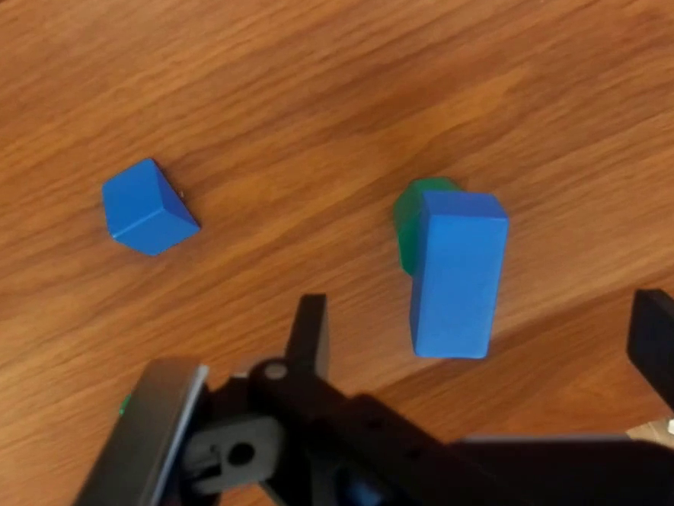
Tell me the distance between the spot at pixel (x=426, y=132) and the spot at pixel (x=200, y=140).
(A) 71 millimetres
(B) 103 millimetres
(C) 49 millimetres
B

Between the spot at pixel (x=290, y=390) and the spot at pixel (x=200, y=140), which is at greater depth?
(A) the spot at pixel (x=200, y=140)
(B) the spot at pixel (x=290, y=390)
A

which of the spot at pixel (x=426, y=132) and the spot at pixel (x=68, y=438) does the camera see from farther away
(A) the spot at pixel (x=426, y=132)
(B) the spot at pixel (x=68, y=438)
B

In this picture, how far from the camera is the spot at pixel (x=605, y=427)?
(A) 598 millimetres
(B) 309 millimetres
B

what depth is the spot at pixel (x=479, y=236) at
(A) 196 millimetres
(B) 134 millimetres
A

